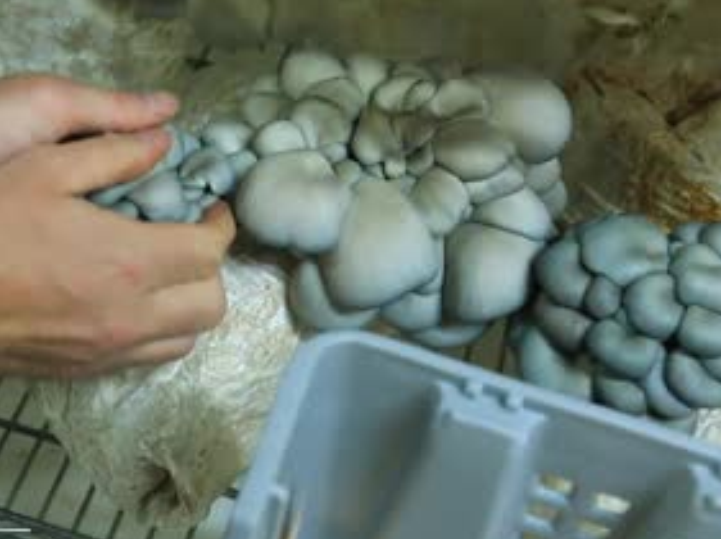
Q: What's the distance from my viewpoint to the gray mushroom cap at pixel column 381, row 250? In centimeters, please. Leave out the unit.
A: 74.5
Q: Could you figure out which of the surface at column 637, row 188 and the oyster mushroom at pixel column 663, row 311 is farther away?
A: surface at column 637, row 188
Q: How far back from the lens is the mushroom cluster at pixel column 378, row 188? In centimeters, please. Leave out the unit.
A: 76.4
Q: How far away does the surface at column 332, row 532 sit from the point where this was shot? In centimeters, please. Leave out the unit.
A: 79.9
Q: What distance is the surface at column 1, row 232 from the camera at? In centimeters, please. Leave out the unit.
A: 72.5
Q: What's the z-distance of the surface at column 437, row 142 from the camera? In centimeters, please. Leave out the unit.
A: 76.7
